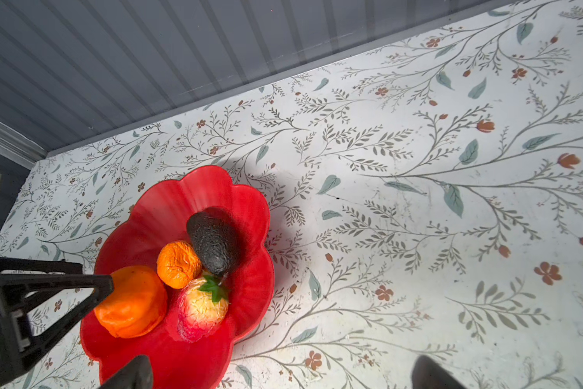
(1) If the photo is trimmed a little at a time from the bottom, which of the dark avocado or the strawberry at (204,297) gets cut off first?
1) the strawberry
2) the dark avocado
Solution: 1
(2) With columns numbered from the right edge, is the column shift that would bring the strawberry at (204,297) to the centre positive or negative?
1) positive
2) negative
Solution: 2
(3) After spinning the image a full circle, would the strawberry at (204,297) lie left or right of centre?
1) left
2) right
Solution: 1
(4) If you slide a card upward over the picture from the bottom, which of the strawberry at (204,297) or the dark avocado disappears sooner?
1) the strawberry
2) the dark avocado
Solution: 1
